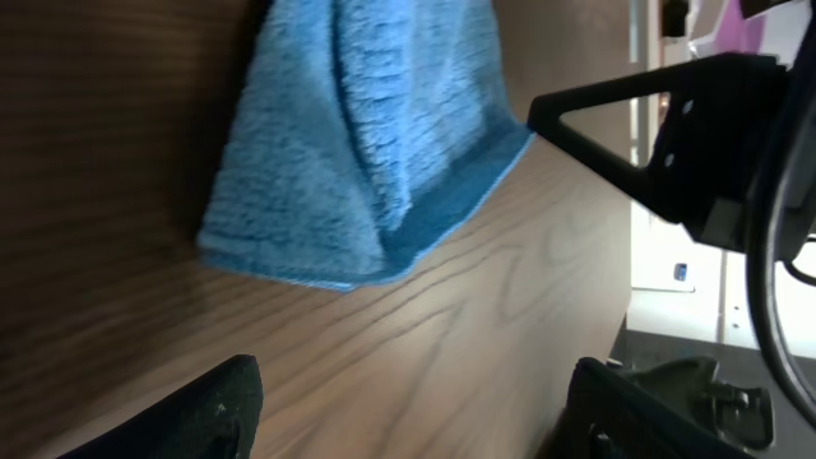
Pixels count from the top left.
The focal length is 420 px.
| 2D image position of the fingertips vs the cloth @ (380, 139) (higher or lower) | lower |
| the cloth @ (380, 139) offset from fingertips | left by 0.8 centimetres / up by 4.1 centimetres / forward by 5.6 centimetres |
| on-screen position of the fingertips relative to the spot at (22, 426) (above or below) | above |
